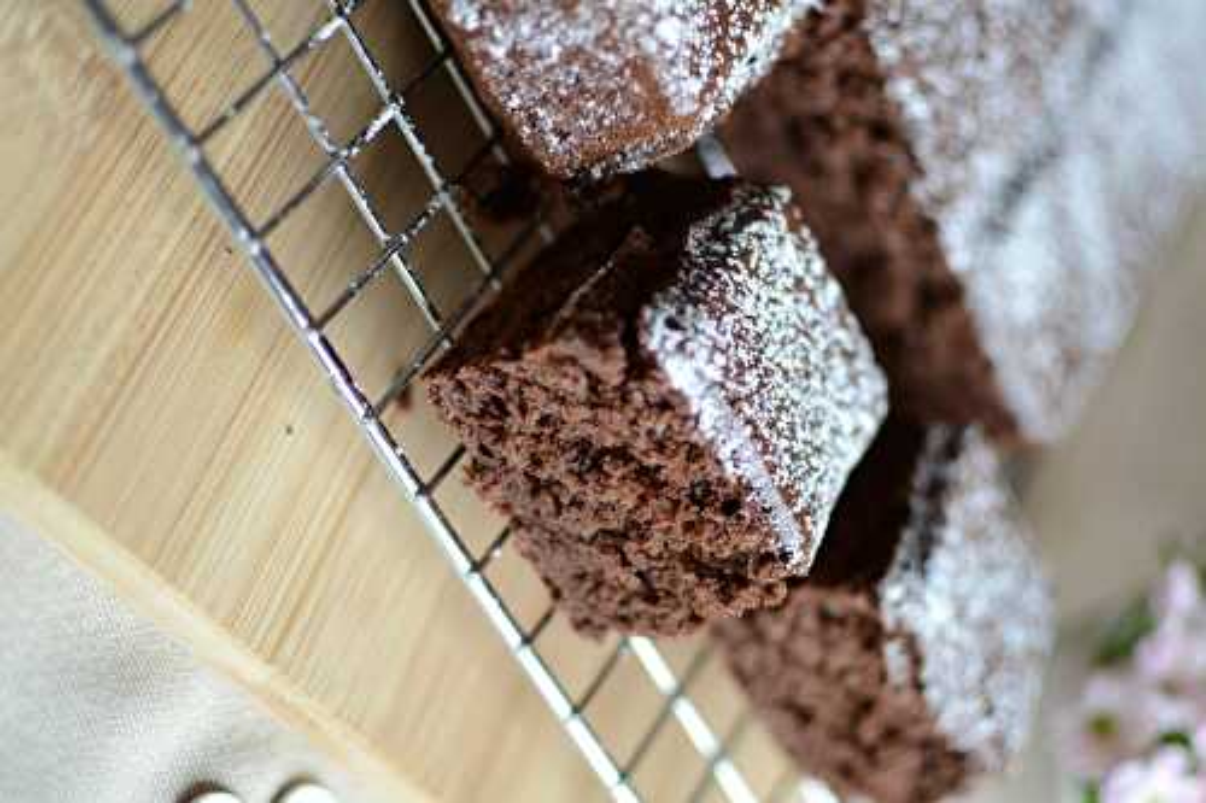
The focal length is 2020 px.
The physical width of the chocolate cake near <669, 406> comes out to 5.2 cm.
